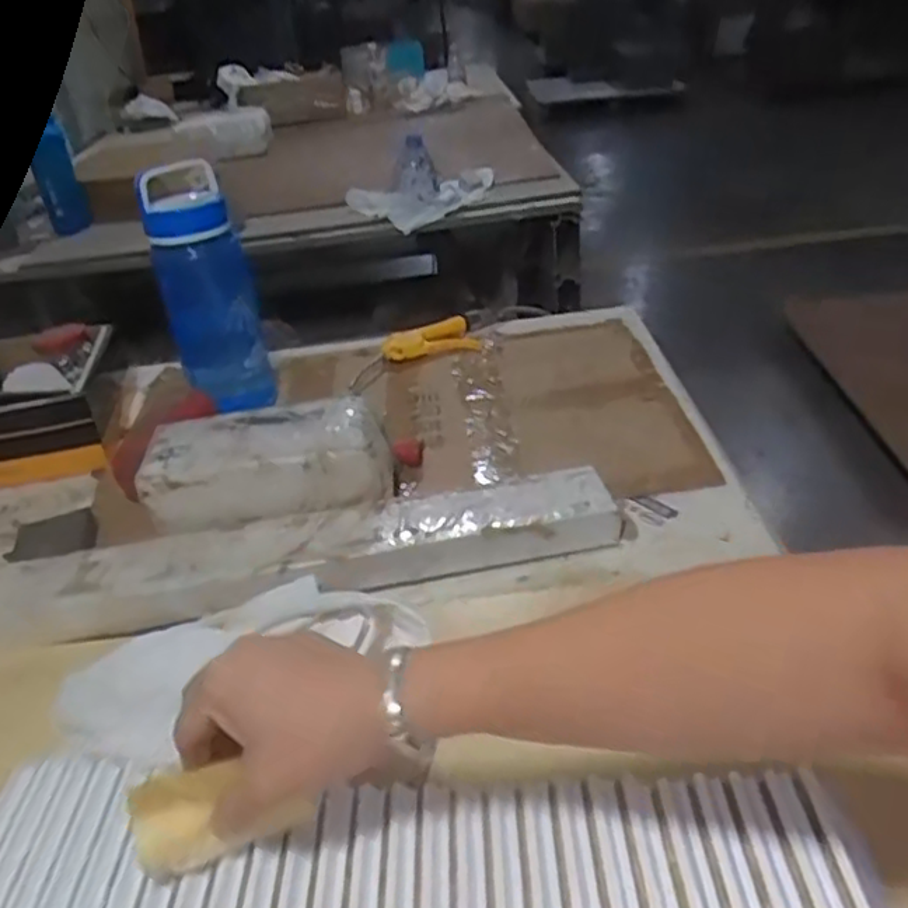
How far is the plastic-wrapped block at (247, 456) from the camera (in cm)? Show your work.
Edges: (134, 483), (388, 441)
True span ≈ 24.0 cm
Span in the image = √((388 − 134)² + (483 − 441)²) = 257 px
Focal length ≈ 830 px
Distance from the camera = focal length × true span ÷ span in the image = 830 × 24.0 ÷ 257 = 77.5 cm
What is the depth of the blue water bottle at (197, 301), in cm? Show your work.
Edges: (172, 164), (241, 411)
True span ≈ 29.9 cm
Span in the image = √((241 − 172)² + (411 − 164)²) = 256 px
Distance from the camera = focal length × true span ÷ span in the image = 830 × 29.9 ÷ 256 = 96.9 cm
